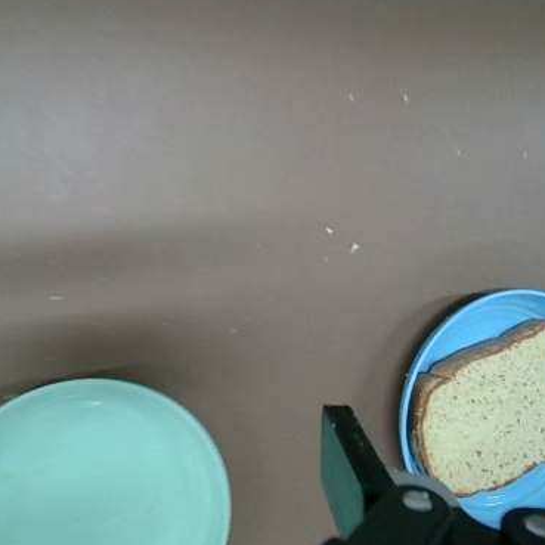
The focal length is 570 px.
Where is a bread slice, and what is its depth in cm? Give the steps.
Pixel: (492, 417)
Edge pixels: (466, 348), (522, 475)
Span in the image = sqrt((522 - 466)^2 + (475 - 348)^2) = 139 px
Real span: about 11.5 cm
Depth = focal length * real span / span in the image = 570 * 11.5 / 139 = 47.2 cm
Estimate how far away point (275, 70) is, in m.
0.417
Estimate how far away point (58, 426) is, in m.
0.381
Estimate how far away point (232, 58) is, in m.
0.410
